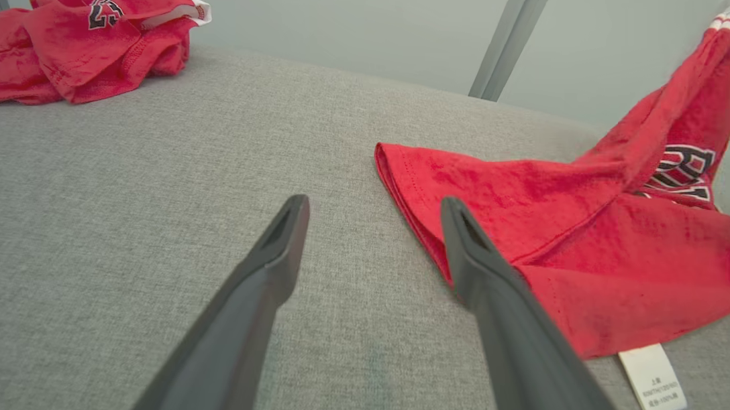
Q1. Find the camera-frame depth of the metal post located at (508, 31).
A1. Roughly 24.5 in.

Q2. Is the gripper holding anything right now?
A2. No, nothing between its fingers

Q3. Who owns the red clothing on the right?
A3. I can't tell from the photo who owns it.

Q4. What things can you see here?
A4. Red clothing, a white tag, a grey fabric surface, a pale wall, a grey post, gripper fingers

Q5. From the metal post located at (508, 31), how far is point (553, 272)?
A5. Roughly 24.3 in.

